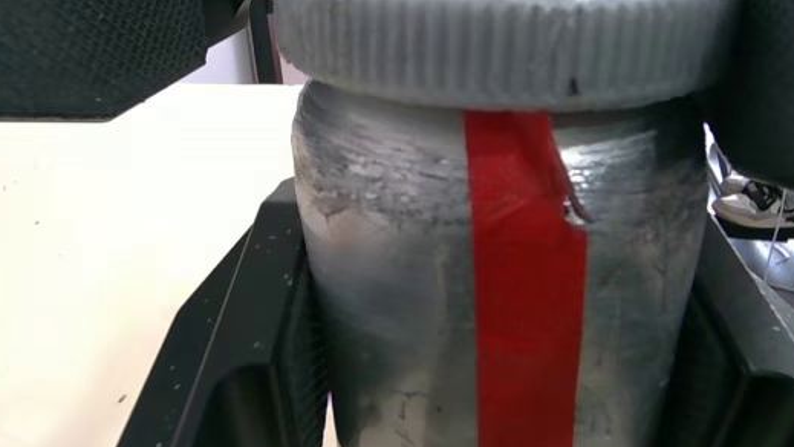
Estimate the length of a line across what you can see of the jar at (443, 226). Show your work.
Physical size ≈ 4.2 cm
Opposite edges: (303, 226), (702, 226)
Size in the image = 702 - 303 = 399 px
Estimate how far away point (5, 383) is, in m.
0.288
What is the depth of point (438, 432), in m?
0.064
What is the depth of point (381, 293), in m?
0.060
